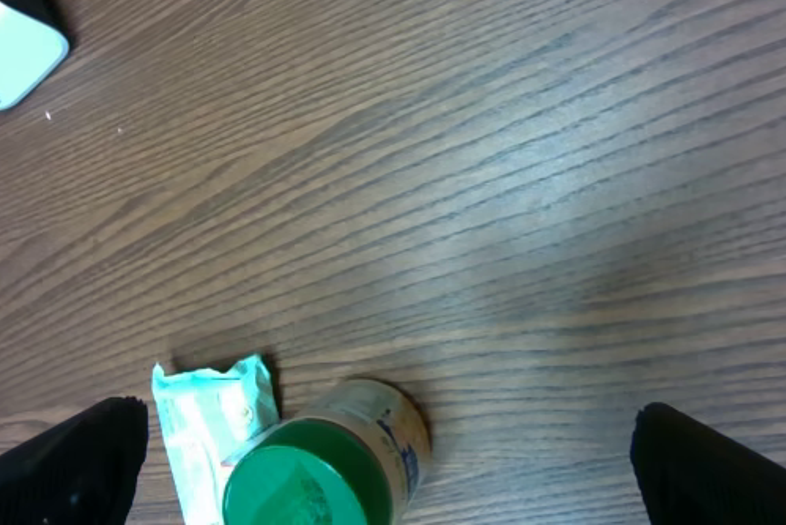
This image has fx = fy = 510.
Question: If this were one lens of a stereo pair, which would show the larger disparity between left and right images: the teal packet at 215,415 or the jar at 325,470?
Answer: the jar

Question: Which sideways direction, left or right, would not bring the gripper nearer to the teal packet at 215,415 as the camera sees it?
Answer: right

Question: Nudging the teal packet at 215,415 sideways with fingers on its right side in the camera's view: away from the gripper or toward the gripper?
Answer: away from the gripper

